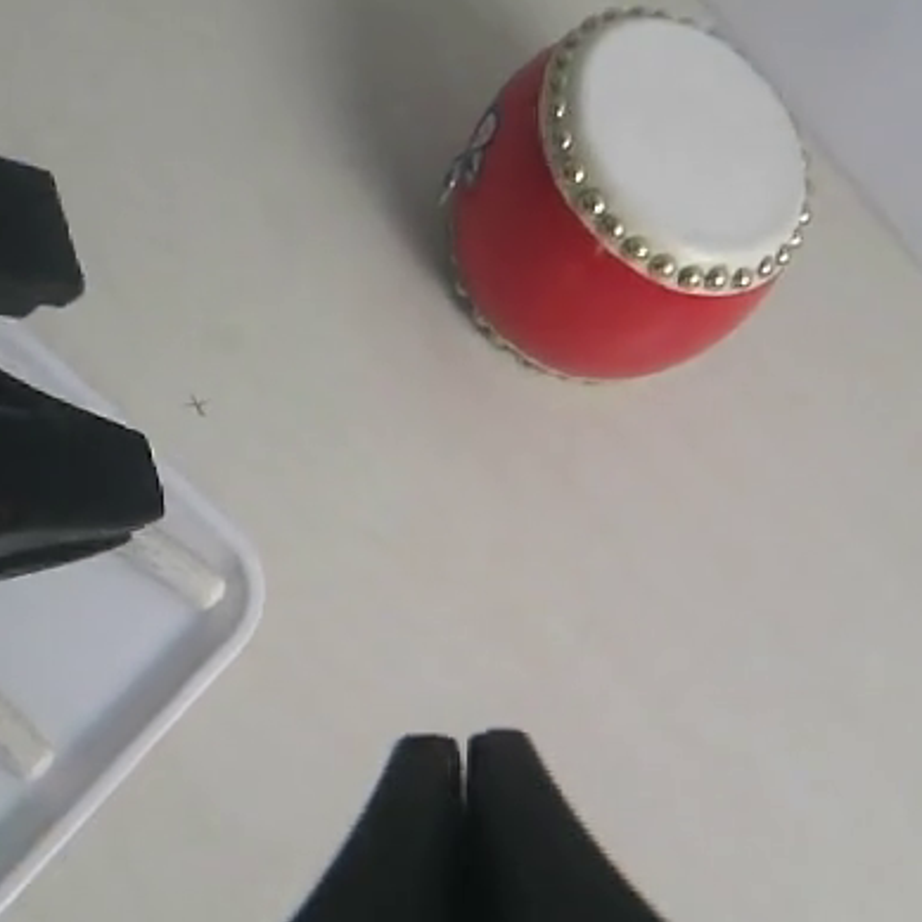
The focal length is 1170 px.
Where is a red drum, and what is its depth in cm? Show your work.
Position in the image: (624, 193)
Edge pixels: (492, 334), (755, 71)
Size in pixels = sqrt((755 - 492)^2 + (334 - 71)^2) = 372 px
Actual size ≈ 14.9 cm
Distance = focal length * actual size / size in pixels = 1170 * 14.9 / 372 = 46.9 cm
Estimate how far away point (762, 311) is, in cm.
58.5
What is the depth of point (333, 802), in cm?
42.1
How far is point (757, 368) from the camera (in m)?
0.572
